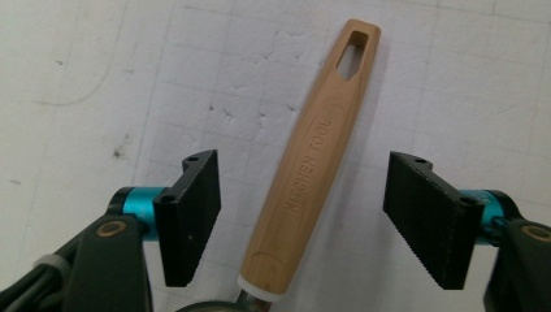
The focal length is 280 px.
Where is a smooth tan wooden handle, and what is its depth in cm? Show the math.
Pixel: (312, 176)
Endpoints: (283, 153), (336, 175)
Size in pixels = √((336 - 283)² + (175 - 153)²) = 57 px
Real size ≈ 2.4 cm
Depth = focal length · real size / size in pixels = 280 · 2.4 / 57 = 11.8 cm
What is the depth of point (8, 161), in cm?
14.5
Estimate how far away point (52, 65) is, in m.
0.145
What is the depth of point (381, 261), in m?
0.125
